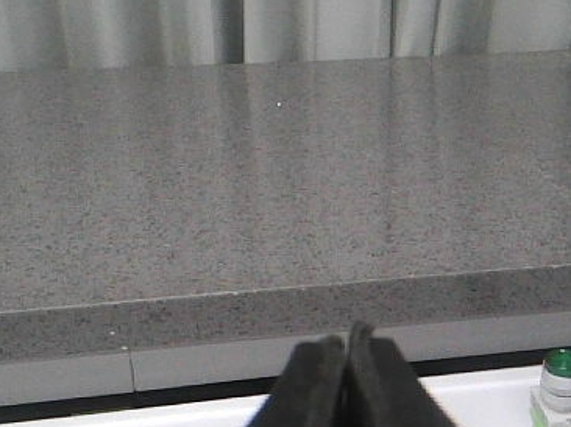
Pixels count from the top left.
In this picture, how far from the camera is point (281, 74), in inches? Just the number.

41.8

Judging from the image, how far is point (407, 56) from point (411, 345), in inches? Just the number.

25.9

Let me check the distance from point (269, 268) to point (344, 145). Report lengths in inches. Just the number.

10.5

What is the distance between the camera and point (269, 268), in inches? Just the number.

22.5

Relative to the camera, is point (407, 56) farther off than point (411, 345)? (Y/N)

Y.

Looking at this photo, is point (344, 145) or point (389, 192) farther from where the picture was taken?

point (344, 145)

